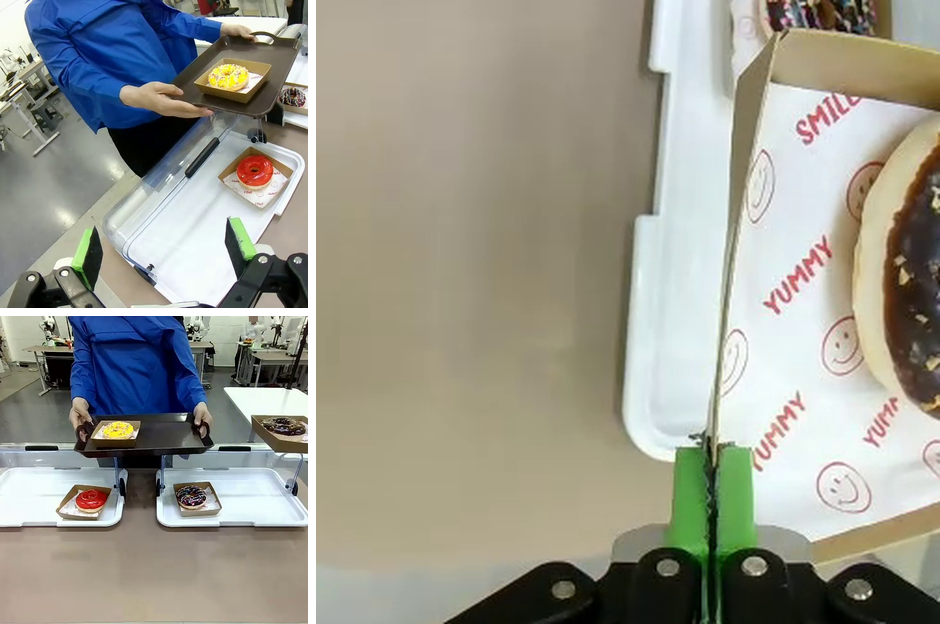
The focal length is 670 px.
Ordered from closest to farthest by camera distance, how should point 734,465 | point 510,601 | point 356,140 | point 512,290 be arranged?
point 510,601 < point 734,465 < point 356,140 < point 512,290

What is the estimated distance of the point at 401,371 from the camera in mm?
441

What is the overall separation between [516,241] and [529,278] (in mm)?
27

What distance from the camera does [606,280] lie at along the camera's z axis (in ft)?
1.558

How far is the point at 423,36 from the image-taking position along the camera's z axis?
1.319 feet

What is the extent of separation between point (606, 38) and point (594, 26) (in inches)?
0.44

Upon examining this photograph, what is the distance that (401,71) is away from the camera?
0.403 metres

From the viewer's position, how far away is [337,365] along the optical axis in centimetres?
42.6

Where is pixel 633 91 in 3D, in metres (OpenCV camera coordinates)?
(0.002, -0.152, 0.454)

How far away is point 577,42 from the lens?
0.434m

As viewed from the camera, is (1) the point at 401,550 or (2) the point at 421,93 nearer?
(2) the point at 421,93

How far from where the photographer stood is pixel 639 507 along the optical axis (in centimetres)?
51.8

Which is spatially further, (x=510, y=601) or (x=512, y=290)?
(x=512, y=290)

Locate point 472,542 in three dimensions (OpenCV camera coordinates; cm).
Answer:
(-11.8, 17.2, 48.0)

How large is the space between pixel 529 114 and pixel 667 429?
24.5cm

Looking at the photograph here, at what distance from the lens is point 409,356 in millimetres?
441

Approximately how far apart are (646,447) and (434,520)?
166mm

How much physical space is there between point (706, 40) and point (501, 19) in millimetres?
144

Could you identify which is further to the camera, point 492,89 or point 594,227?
point 594,227

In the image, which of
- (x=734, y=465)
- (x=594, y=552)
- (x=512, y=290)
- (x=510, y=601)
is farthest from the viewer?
(x=594, y=552)

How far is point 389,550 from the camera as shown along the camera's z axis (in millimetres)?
462

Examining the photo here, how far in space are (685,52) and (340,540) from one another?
1.407 ft

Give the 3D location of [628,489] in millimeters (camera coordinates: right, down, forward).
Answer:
(-2, 137, 512)
